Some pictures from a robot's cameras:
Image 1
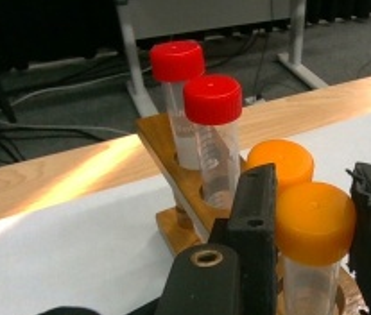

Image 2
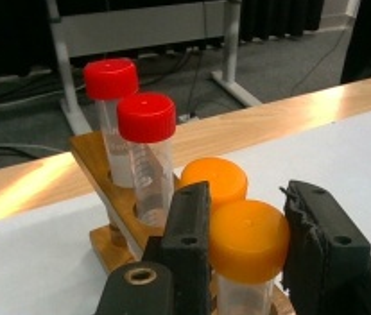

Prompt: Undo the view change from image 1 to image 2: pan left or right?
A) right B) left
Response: B) left

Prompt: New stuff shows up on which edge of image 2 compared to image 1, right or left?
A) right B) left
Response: A) right

